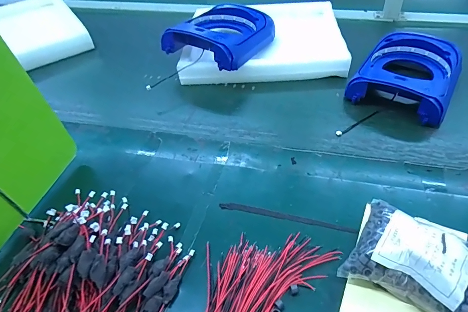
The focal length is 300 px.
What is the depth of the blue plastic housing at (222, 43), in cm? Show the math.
Opposite edges: (161, 48), (275, 27)
Physical size ≈ 24.4 cm
Size in the image = √((275 − 161)² + (48 − 27)²) = 116 px
Distance = focal length × physical size ÷ size in the image = 300 × 24.4 ÷ 116 = 63.1 cm
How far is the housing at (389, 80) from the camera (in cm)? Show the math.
Opposite edges: (348, 81), (446, 112)
Physical size ≈ 19.6 cm
Size in the image = √((446 − 348)² + (112 − 81)²) = 103 px
Distance = focal length × physical size ÷ size in the image = 300 × 19.6 ÷ 103 = 57.1 cm
